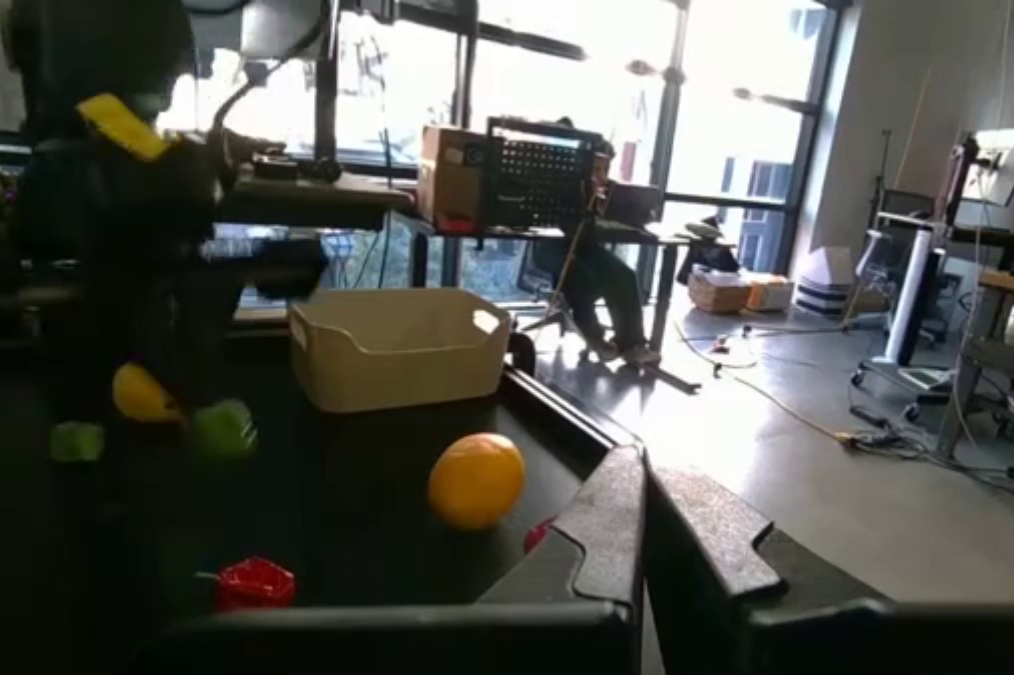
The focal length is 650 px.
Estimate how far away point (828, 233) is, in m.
5.036
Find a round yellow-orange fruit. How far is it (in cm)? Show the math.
Pixel: (477, 477)
Edge pixels: (429, 481), (524, 481)
Apparent size = 524 - 429 = 95 px
True size ≈ 5.8 cm
Depth = focal length * true size / apparent size = 650 * 5.8 / 95 = 39.7 cm
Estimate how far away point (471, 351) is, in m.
0.608
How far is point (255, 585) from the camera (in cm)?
31.8
